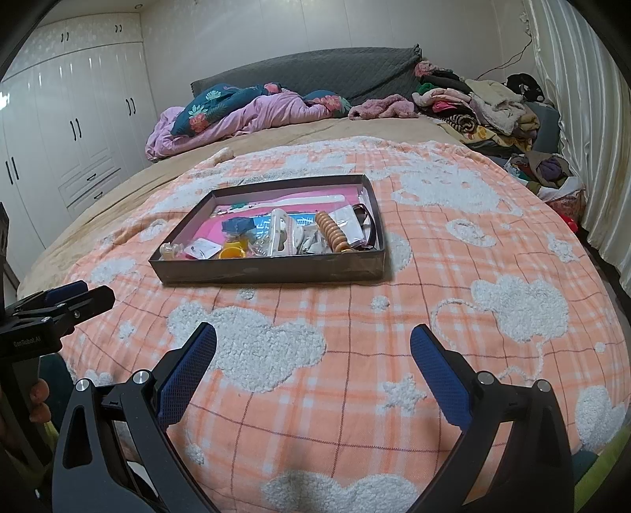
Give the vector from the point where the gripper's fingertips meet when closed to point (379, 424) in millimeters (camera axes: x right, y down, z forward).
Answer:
(47, 84, 14)

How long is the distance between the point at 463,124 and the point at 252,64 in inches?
74.26

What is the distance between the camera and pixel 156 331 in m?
0.23

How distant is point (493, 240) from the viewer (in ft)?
0.89

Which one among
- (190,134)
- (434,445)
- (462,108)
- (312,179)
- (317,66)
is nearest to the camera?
(434,445)

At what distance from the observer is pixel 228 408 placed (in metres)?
0.17

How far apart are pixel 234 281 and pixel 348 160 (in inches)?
18.89

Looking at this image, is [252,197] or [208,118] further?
[208,118]

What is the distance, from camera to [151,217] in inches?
17.79

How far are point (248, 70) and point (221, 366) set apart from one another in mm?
2406

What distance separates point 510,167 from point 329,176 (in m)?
1.42

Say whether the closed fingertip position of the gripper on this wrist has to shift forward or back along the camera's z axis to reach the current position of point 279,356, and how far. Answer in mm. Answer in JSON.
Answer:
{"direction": "forward", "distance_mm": 77}

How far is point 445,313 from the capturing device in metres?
0.20

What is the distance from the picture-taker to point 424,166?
520 mm

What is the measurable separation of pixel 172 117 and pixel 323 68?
50.57 inches

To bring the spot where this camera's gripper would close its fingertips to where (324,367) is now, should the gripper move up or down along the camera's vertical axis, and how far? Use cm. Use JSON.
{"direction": "down", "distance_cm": 5.5}

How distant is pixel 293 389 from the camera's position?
18.0cm

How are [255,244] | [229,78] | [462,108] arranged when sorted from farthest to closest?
1. [229,78]
2. [462,108]
3. [255,244]

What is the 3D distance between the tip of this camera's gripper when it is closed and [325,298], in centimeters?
12.1

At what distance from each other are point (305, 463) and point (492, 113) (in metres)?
1.84

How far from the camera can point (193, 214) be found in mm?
389

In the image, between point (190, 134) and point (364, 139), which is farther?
point (190, 134)

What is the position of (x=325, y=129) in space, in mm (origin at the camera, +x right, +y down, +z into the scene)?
(62, -642, 1072)

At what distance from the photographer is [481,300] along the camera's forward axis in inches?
8.08

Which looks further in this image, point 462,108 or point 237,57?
point 237,57

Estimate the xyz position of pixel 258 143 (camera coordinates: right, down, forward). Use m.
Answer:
(-0.255, -0.542, 1.019)

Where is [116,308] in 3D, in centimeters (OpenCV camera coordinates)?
(-29.3, 7.2, 26.7)
